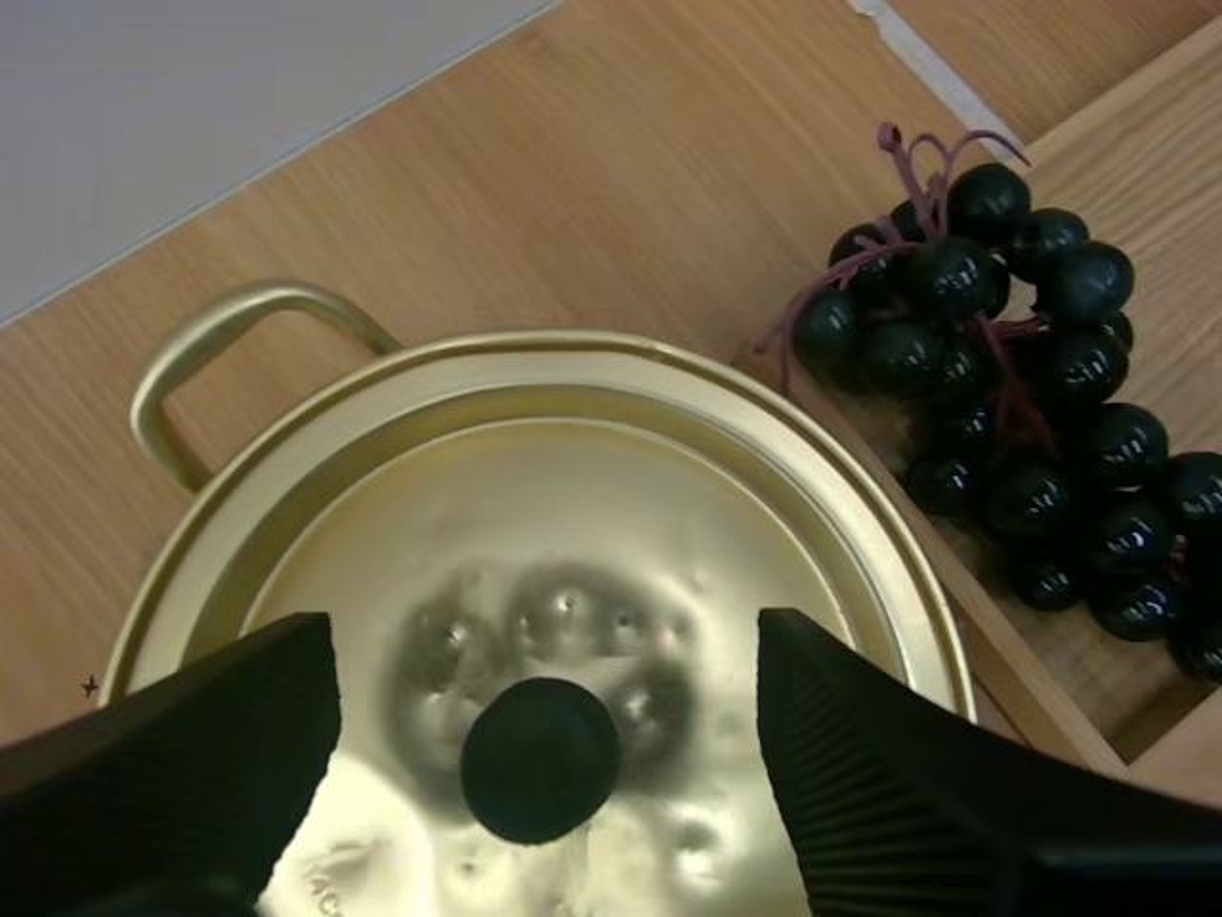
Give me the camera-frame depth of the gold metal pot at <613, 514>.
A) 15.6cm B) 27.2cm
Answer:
A
